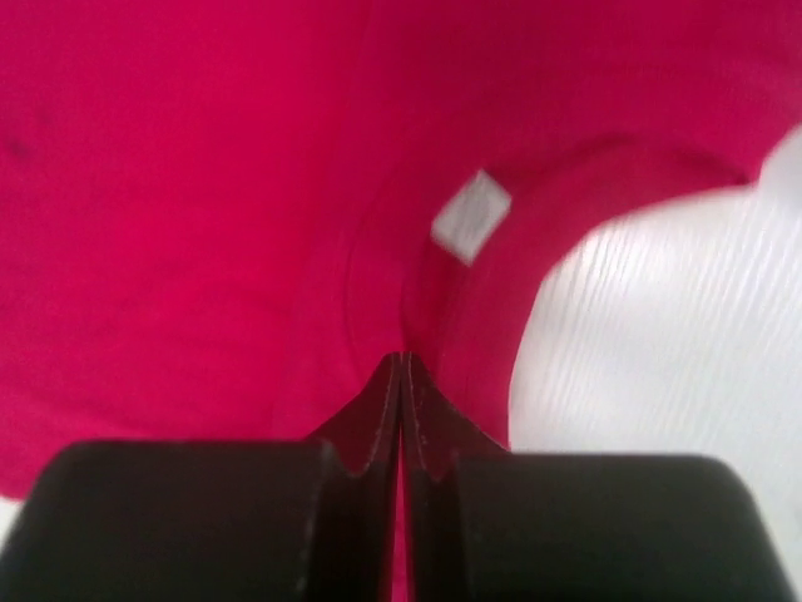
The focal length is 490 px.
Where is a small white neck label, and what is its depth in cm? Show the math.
Position in the image: (471, 215)
Endpoints: (446, 249), (496, 183)
Size in the image = √((496 − 446)² + (249 − 183)²) = 83 px
Actual size ≈ 3.0 cm
Depth = focal length × actual size ÷ size in the image = 490 × 3.0 ÷ 83 = 17.7 cm
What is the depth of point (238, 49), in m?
0.18
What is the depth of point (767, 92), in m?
0.15
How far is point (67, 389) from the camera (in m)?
0.24
